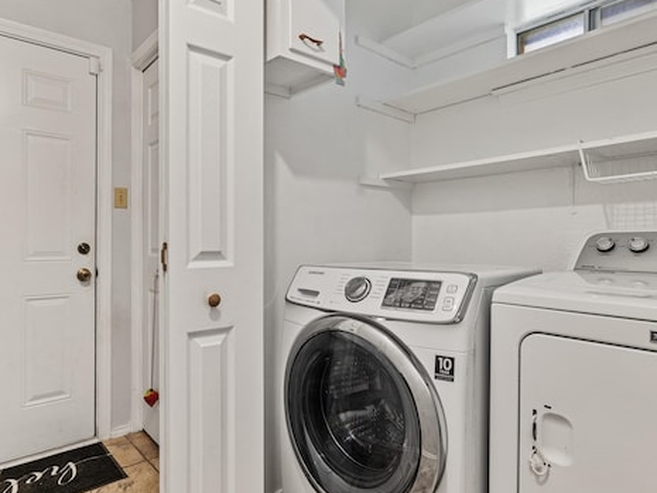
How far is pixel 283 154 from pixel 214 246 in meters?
0.65

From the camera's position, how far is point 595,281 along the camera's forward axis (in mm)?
1381

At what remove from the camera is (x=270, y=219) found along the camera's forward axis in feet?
5.73

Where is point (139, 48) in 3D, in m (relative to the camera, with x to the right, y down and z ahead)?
(-1.05, -1.09, 2.15)

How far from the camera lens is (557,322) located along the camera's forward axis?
1101 millimetres

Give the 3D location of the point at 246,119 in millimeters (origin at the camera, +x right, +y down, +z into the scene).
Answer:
(-287, -439, 1393)

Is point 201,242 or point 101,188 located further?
point 101,188

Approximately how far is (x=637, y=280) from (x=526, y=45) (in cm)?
136

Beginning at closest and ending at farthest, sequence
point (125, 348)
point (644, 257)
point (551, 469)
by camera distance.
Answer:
point (551, 469) → point (644, 257) → point (125, 348)

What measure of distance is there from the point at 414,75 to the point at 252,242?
5.35 feet

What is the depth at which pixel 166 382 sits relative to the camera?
122cm

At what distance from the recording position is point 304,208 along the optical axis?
188 cm

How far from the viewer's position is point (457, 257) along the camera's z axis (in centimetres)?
229

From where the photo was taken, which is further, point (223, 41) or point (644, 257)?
point (644, 257)

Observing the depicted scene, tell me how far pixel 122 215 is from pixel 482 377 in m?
1.97

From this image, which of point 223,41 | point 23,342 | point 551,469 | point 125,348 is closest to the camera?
point 551,469

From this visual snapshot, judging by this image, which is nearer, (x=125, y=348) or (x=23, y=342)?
(x=23, y=342)

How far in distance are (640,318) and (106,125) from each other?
2.38m

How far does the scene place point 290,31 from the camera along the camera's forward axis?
146 centimetres

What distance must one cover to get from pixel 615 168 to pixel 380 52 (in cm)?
121

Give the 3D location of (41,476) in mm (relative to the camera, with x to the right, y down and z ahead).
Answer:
(-1314, 1053, 1783)

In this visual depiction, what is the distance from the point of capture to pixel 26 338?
1919 mm

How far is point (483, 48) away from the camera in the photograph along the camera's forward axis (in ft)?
7.19
